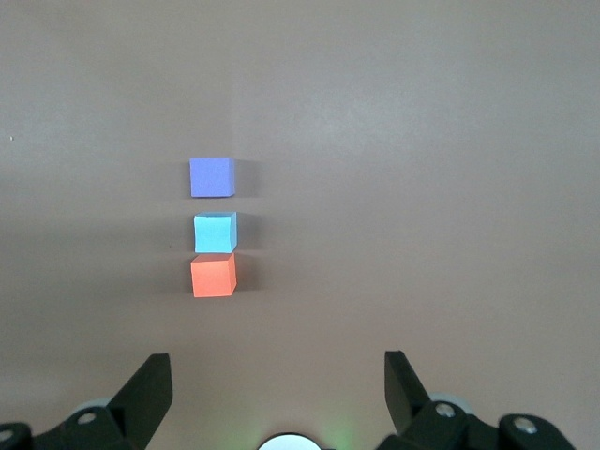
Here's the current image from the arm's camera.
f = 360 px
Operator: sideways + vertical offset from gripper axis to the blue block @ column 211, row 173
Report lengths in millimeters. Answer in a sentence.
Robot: The gripper should go 127 mm to the left and 94 mm up.
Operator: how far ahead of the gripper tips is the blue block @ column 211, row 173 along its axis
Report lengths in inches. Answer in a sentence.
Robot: The gripper's remaining advance to be level with the blue block @ column 211, row 173 is 16.4 in.
